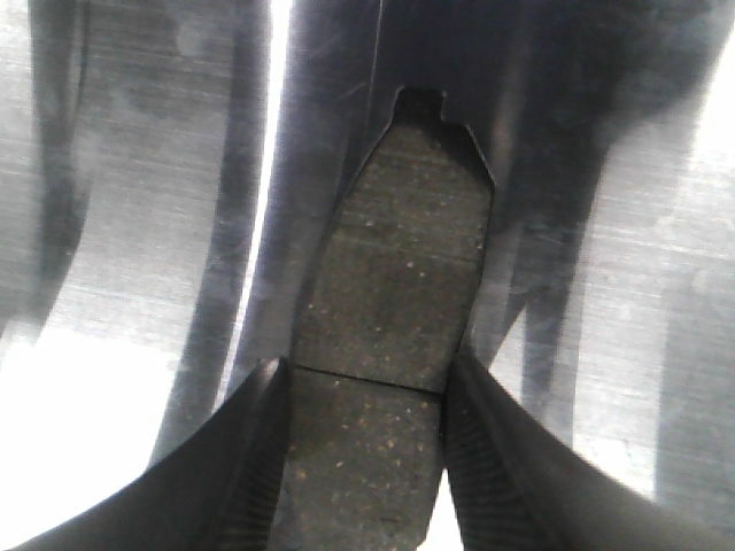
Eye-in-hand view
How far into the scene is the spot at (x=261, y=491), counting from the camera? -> 0.084 m
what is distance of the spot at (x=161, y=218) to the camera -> 0.139 m
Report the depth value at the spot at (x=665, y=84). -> 0.118 m
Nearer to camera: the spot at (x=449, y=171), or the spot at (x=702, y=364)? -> the spot at (x=449, y=171)
